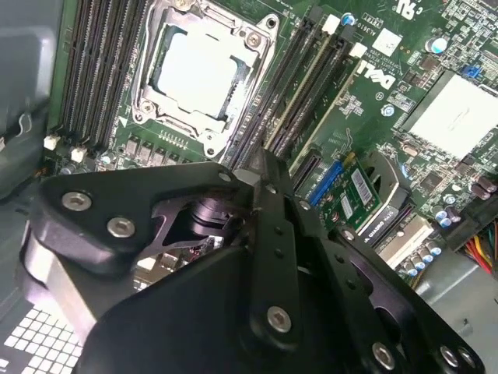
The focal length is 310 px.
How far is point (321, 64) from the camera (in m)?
0.189
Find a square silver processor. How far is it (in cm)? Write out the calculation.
Position in the image: (205, 58)
Edges: (138, 63), (256, 89)
Size in pixels = √((256 − 138)² + (89 − 63)²) = 121 px
True size ≈ 7.8 cm
Distance = focal length × true size ÷ size in pixels = 310 × 7.8 ÷ 121 = 20.0 cm
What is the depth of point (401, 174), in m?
0.164
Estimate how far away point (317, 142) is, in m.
0.218
